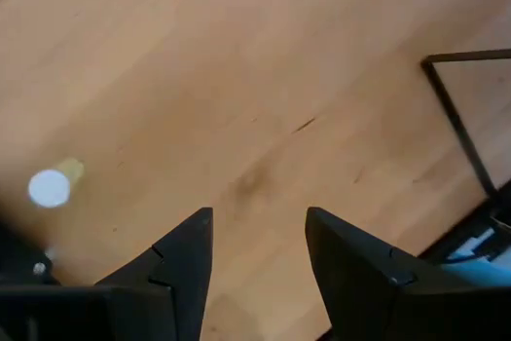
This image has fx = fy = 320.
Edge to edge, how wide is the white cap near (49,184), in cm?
2.8 cm
